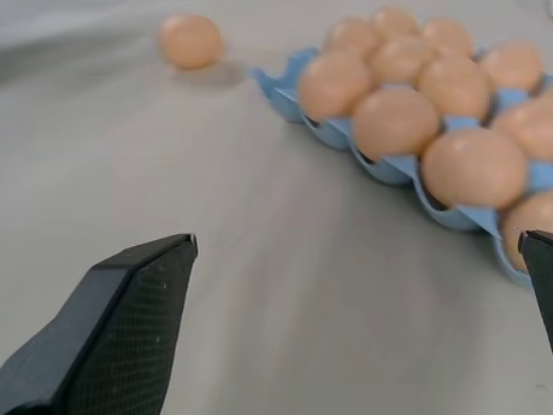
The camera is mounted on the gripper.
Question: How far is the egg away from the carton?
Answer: 10.8 cm.

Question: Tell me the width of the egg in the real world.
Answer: 5.0 cm.

